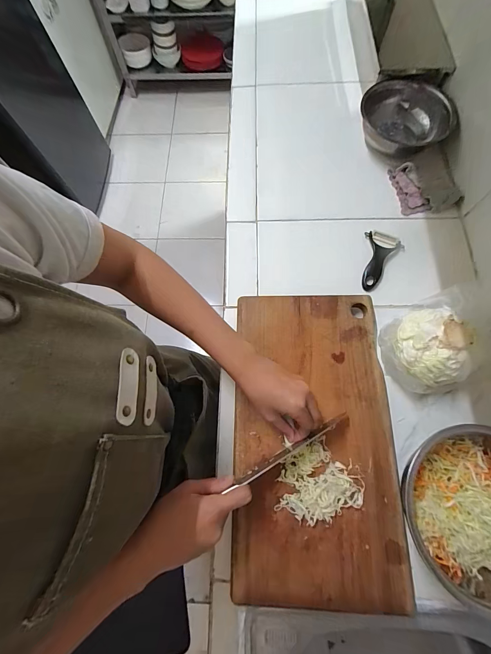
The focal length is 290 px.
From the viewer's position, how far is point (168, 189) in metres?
1.790

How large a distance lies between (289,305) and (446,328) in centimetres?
22.4

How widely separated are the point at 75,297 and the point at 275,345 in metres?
0.306

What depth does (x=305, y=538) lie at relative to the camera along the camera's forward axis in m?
0.396

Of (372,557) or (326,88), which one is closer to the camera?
(372,557)

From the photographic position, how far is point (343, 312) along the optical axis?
0.479m

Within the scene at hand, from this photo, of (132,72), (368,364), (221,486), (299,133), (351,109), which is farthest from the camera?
(132,72)

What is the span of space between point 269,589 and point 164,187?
194.3 cm

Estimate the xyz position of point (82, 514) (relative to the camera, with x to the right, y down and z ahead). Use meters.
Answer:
(-0.111, 0.127, 0.202)

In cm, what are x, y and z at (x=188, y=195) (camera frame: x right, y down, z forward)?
(-36.0, -83.2, 178.4)

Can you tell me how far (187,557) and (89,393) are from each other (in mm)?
229

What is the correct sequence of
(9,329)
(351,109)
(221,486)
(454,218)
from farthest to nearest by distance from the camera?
(351,109) > (454,218) > (221,486) > (9,329)

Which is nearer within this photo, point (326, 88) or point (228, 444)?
point (228, 444)

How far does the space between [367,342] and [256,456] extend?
243mm

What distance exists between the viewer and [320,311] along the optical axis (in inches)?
18.98

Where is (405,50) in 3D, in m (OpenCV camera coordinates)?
(0.582, -1.011, 1.020)

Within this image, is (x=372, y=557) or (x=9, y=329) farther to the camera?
(x=372, y=557)

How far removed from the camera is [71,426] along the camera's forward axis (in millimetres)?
198

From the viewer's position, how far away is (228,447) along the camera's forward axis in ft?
1.535

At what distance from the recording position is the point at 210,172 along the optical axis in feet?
5.903

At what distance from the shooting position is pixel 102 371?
0.231m

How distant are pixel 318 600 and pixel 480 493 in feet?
0.810

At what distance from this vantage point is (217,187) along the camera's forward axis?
1764mm
